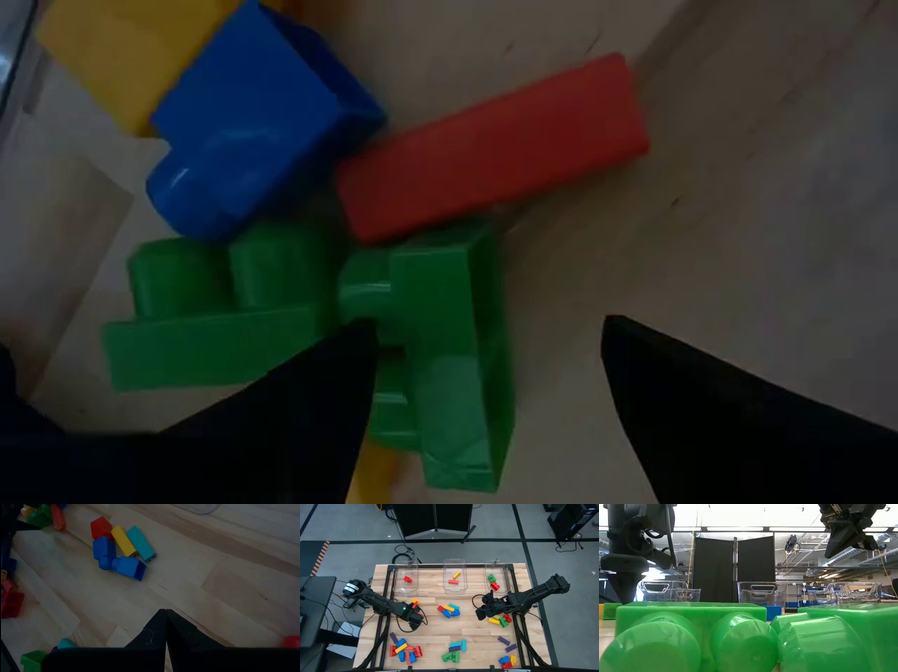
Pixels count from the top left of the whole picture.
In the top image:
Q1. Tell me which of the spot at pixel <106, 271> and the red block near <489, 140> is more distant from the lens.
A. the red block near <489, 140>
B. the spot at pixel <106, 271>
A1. B.

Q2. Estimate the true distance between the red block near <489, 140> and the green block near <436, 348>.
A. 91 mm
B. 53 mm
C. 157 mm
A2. B.

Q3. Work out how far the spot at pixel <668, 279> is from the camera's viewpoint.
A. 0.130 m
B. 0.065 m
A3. A.

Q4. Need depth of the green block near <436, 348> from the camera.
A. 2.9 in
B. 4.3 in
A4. B.

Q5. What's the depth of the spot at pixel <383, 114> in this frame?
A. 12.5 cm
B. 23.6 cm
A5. A.

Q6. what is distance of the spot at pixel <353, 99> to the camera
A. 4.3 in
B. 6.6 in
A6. A.

